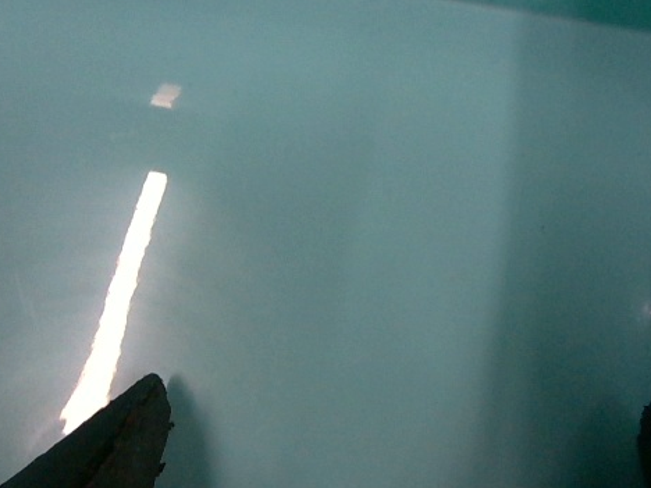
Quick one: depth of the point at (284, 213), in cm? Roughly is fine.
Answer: 11
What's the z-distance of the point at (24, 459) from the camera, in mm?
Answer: 101
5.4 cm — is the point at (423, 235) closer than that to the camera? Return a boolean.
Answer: false
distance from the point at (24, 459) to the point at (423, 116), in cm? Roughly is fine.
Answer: 10
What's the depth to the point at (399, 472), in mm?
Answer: 99
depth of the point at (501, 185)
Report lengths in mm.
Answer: 112
